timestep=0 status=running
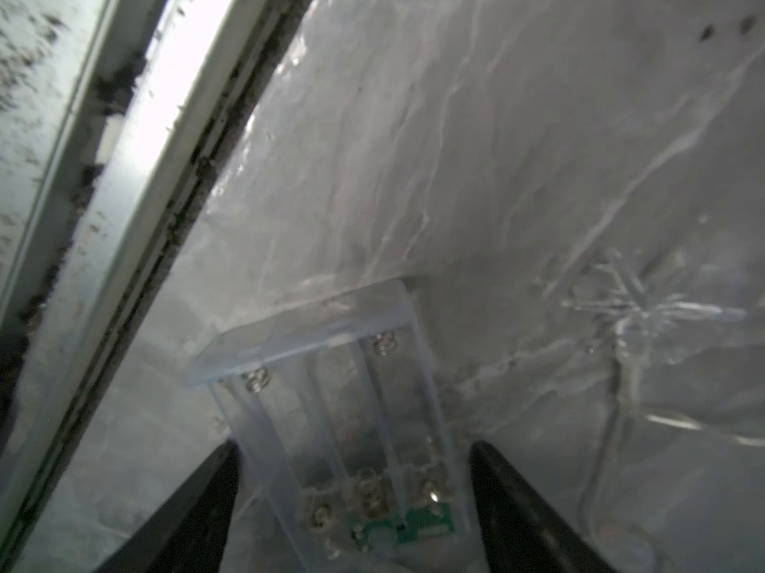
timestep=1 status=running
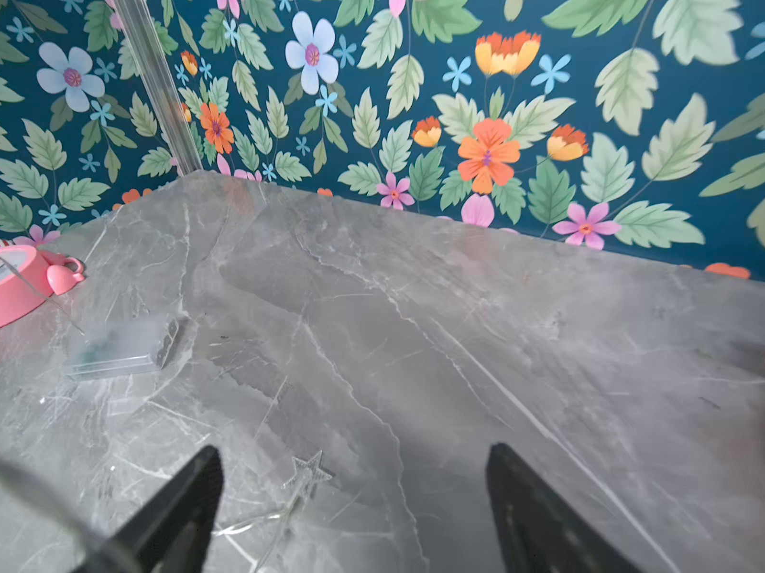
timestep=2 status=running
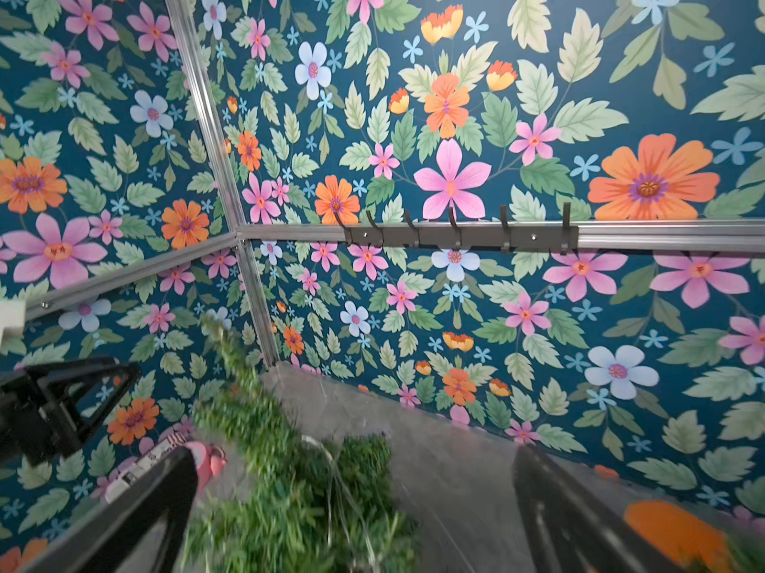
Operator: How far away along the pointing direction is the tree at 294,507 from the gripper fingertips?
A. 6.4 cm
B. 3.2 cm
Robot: A
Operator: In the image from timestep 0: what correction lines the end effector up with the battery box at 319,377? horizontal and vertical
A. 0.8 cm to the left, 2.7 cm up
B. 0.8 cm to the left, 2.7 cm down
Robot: A
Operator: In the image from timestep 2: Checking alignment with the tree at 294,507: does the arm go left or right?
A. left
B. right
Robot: A
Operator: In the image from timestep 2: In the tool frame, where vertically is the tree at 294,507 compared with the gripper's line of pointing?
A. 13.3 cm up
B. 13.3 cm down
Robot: B
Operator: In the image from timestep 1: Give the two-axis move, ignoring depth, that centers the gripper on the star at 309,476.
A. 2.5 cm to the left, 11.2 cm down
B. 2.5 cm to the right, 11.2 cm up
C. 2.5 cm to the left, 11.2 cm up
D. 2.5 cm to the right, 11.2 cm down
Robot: A
